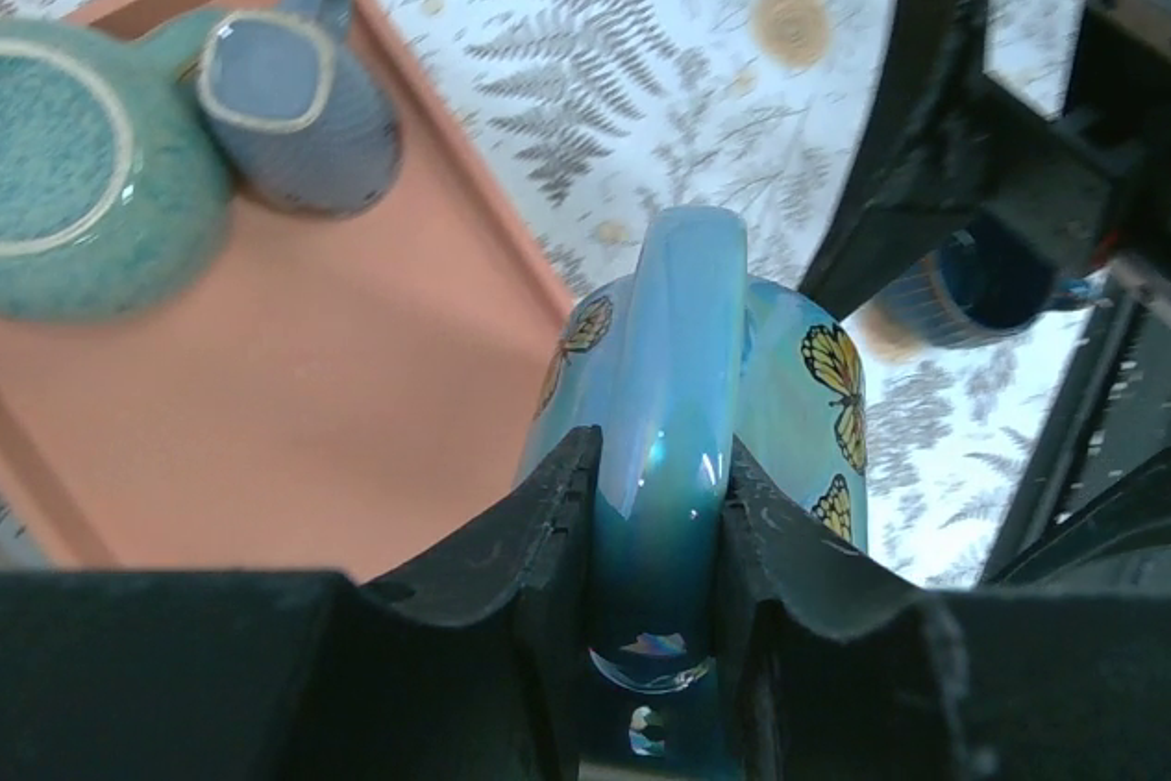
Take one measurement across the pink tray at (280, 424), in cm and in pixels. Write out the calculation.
Real size ~ 22.7 cm
Opposite edges: (0, 487), (504, 198)
Size in the image = sqrt((504 - 0)**2 + (487 - 198)**2) = 581 px
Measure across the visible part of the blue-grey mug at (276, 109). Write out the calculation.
Real size ~ 6.0 cm
Opposite edges: (213, 134), (370, 74)
Size in the image = sqrt((370 - 213)**2 + (134 - 74)**2) = 168 px
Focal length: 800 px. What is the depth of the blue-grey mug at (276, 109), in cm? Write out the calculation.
Distance from the camera = focal length * real size / size in the image = 800 * 6.0 / 168 = 28.6 cm
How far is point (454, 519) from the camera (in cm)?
36.3
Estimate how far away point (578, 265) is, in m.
0.399
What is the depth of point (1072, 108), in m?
0.197
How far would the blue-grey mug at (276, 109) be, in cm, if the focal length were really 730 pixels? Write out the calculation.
Distance from the camera = focal length * real size / size in the image = 730 * 6.0 / 168 = 26.1 cm
